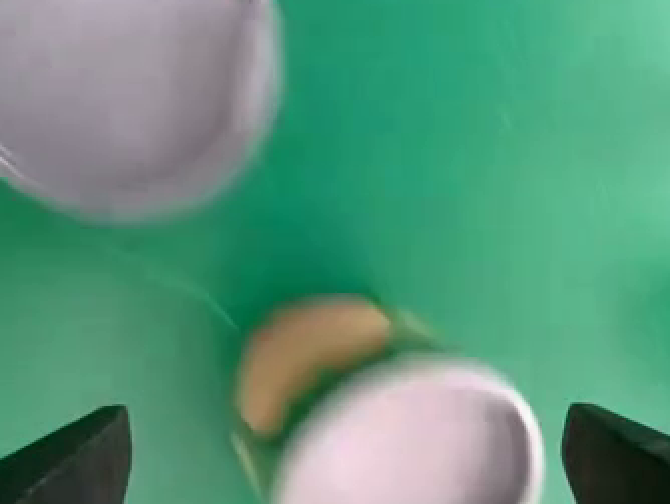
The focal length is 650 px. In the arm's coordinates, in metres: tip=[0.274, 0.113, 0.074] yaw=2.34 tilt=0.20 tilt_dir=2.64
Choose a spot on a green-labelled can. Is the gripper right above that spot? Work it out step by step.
Green-labelled can: at (396, 482)
Going straight down, the gripper lands at: (289, 323)
Error right in the picture ≈ 0.020 m
Error up in the picture ≈ -0.030 m
Picture right, in the arm's axes = (cos(yaw), sin(yaw)) = (cos(2.34), sin(2.34)) = (-0.696, 0.718)
Picture up, in the arm's axes = (-sin(yaw), cos(yaw)) = (-0.718, -0.696)
Move = error right × picture right + error up × picture up = 0.020 × (-0.696, 0.718) + (-0.030) × (-0.718, -0.696) = (0.008, 0.035) m
Goal = tip + move = (0.274, 0.113) + (0.008, 0.035) = (0.282, 0.148) m
Distance to move = √(0.008² + 0.035²) = 0.036 m
Lined up (within 0.02 m)? 0.036 ≥ 0.02, so no
